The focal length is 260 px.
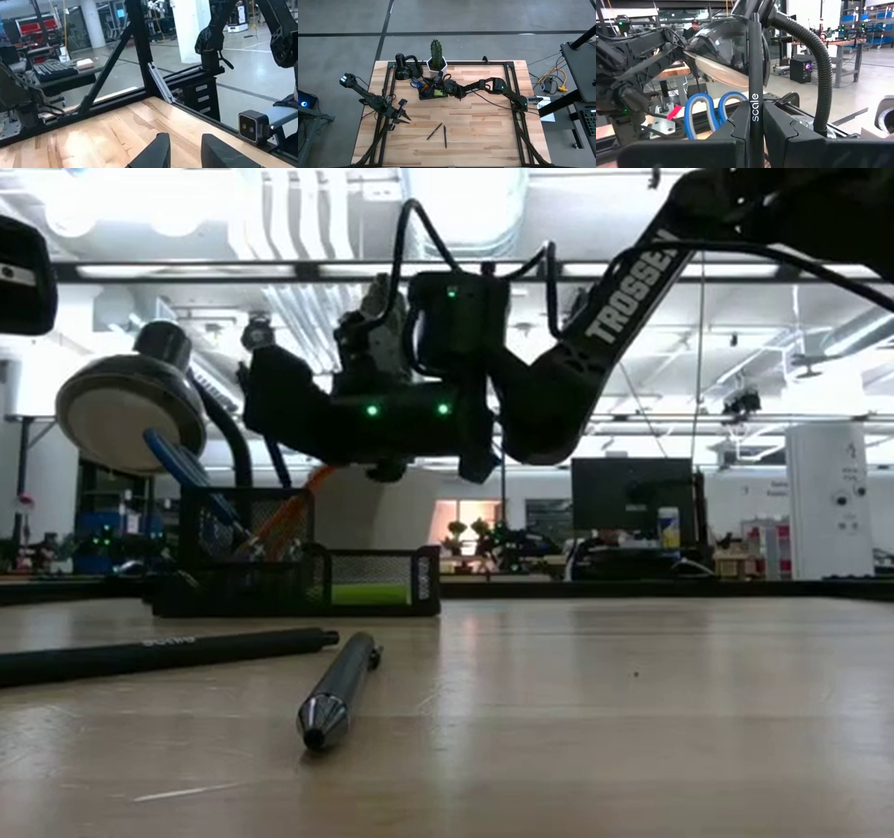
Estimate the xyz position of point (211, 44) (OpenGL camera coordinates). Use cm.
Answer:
(19.9, 12.3, -81.2)

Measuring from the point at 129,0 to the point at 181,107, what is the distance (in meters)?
0.344

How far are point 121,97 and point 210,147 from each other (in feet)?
2.105

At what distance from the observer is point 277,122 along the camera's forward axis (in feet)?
1.351

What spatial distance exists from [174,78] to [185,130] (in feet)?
0.970

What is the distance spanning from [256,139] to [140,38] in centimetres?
48.0

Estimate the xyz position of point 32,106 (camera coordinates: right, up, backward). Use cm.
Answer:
(-29.8, -5.9, -67.2)

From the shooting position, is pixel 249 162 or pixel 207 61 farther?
pixel 207 61

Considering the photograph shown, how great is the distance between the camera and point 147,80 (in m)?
0.756

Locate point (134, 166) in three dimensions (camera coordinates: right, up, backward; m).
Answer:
(-0.004, -0.023, -0.072)

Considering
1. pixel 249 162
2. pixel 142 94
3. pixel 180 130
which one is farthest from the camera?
pixel 142 94

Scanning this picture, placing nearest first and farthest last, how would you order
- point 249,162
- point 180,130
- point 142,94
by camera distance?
point 249,162
point 180,130
point 142,94

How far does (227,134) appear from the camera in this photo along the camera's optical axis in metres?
0.446

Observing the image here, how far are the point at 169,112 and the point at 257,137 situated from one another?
241mm

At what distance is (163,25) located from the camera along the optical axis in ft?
13.897

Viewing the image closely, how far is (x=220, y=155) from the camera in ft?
0.261

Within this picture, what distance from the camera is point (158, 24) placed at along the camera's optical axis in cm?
422.9

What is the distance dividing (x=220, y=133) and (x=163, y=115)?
6.60 inches

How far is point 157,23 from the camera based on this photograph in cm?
422.3

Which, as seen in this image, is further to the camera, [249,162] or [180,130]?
[180,130]

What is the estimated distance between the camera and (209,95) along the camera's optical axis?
79.1 cm

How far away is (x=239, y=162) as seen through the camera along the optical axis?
0.244ft
